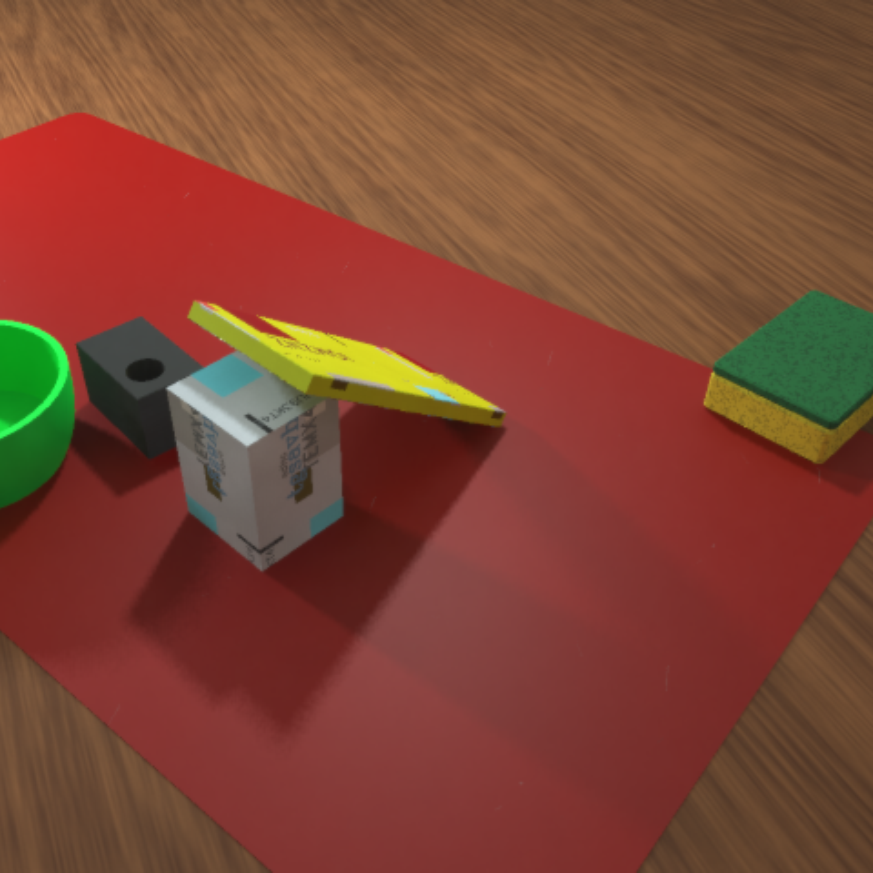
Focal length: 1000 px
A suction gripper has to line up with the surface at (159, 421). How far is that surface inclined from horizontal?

90°

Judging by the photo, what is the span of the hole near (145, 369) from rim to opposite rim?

1.9 centimeters

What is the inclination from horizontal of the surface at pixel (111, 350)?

0°

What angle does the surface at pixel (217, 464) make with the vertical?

0°

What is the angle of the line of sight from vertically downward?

50°

